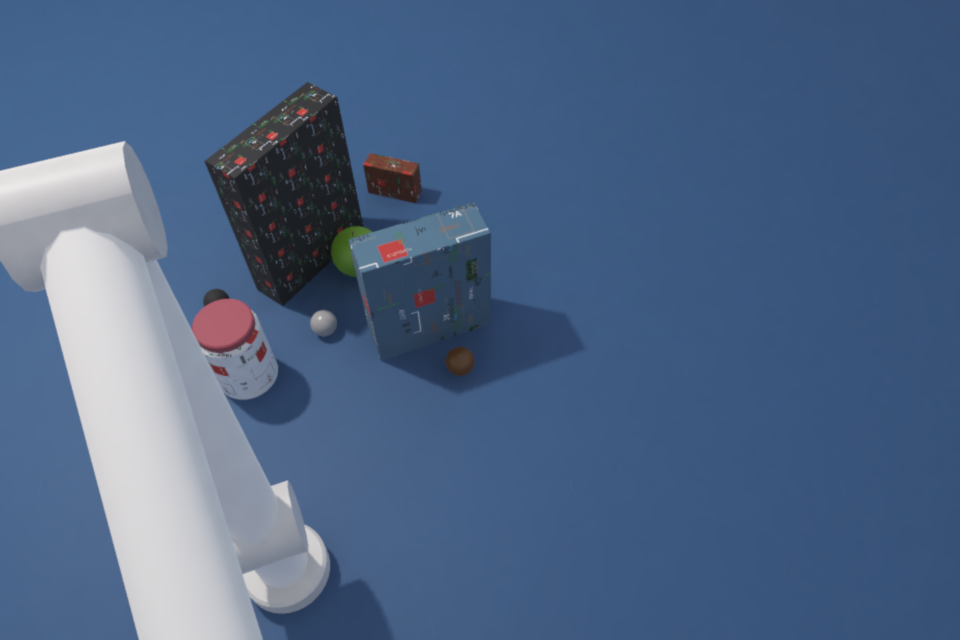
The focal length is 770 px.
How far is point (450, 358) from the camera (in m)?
1.122
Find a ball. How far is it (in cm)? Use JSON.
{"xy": [460, 361], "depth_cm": 111.6}
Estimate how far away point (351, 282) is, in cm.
125.1
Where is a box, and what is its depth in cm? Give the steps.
Location: (288, 190)
Opposite edges: (229, 221), (351, 171)
Apparent size = sqrt((351 - 229)^2 + (221 - 171)^2) = 132 px
Actual size: about 20.5 cm
Depth = focal length * actual size / apparent size = 770 * 20.5 / 132 = 119.6 cm
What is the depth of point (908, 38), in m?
1.597
